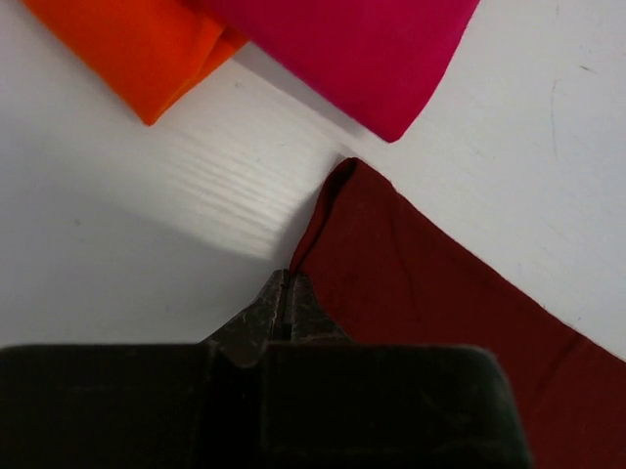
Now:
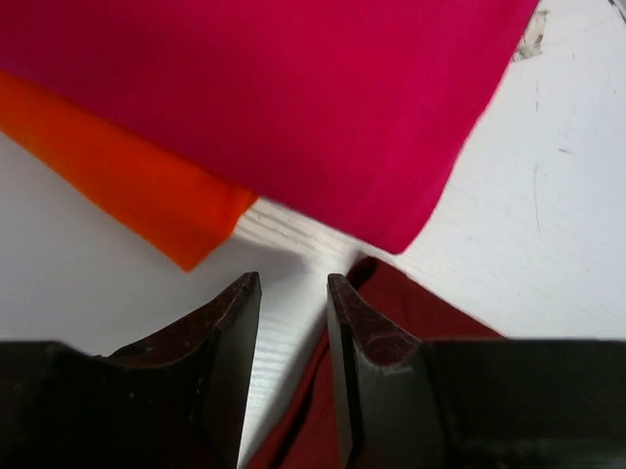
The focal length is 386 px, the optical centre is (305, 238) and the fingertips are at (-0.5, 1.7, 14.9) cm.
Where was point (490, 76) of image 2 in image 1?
out of view
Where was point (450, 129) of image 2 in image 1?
out of view
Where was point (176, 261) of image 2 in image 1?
[135, 109]
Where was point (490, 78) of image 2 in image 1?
out of view
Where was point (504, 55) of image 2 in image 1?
out of view
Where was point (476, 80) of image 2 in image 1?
out of view
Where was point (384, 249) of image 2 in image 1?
[375, 133]
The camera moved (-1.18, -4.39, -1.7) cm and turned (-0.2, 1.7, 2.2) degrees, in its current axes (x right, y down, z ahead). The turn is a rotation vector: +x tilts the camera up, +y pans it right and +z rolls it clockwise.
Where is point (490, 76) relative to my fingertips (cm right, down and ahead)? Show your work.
In image 1: out of view, so can't triangulate
Depth ≈ 13.8 cm
Right of the camera = (x − centre x) × depth / focal length = (490 − 305) × 13.8 / 386 = 6.6 cm
Down from the camera = (y − centre y) × depth / focal length = (76 − 238) × 13.8 / 386 = -5.8 cm
Offset = (right, down, depth) − fingertips = (6.6, -5.8, 13.8) − (-0.5, 1.7, 14.9) = (7.1, -7.5, -1.1) cm
Between the fingers? no
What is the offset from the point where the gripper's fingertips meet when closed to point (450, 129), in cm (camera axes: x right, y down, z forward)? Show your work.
In image 1: out of view, so can't triangulate
Depth ≈ 13.5 cm
Right of the camera = (x − centre x) × depth / focal length = (450 − 305) × 13.5 / 386 = 5.1 cm
Down from the camera = (y − centre y) × depth / focal length = (129 − 238) × 13.5 / 386 = -3.8 cm
Offset = (right, down, depth) − fingertips = (5.1, -3.8, 13.5) − (-0.5, 1.7, 14.9) = (5.6, -5.5, -1.4) cm
Between the fingers? no
